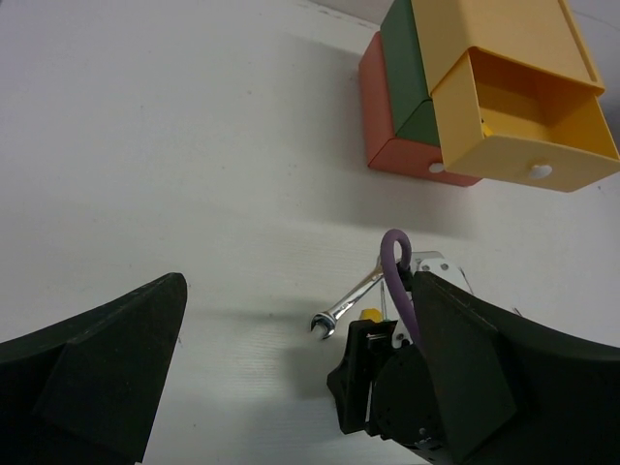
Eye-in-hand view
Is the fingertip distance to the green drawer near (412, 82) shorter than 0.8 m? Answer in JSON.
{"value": true}

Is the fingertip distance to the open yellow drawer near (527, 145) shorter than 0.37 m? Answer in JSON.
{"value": true}

